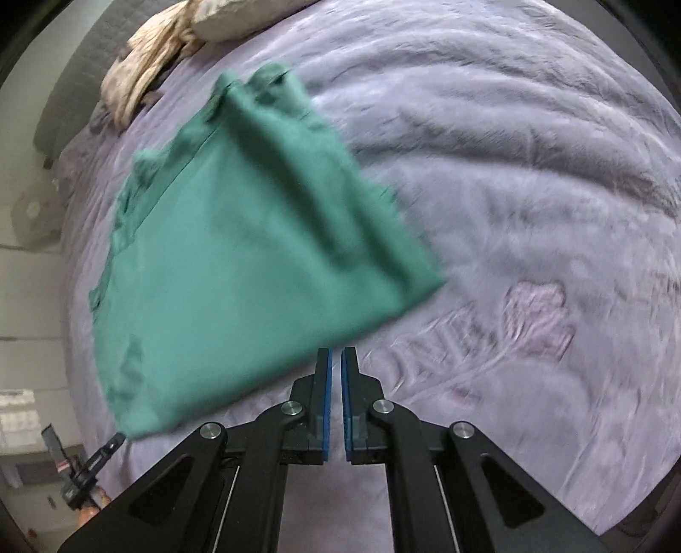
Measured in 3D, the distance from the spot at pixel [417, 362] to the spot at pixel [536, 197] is 118 mm.
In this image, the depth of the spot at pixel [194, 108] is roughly 282 mm.
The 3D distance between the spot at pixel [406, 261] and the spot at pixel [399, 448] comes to 103 mm.
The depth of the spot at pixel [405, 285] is 139 mm.
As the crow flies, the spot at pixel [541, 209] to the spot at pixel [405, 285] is 94 mm.
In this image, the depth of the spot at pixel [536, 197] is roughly 109 mm.
